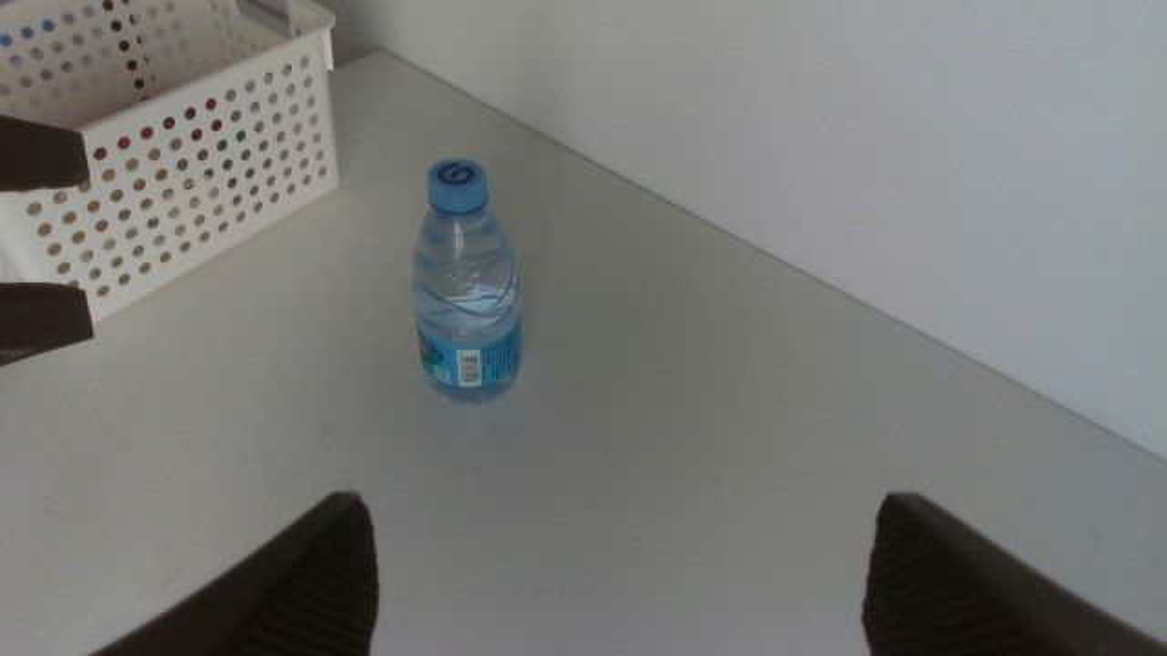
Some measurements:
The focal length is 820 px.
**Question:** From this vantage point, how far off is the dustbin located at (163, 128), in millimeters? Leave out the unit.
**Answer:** 513

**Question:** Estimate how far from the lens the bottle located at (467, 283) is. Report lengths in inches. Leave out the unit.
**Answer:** 18.2

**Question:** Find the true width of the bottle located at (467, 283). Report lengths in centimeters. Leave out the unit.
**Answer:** 6.2

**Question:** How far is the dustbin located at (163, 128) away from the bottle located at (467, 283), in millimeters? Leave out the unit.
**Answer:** 224

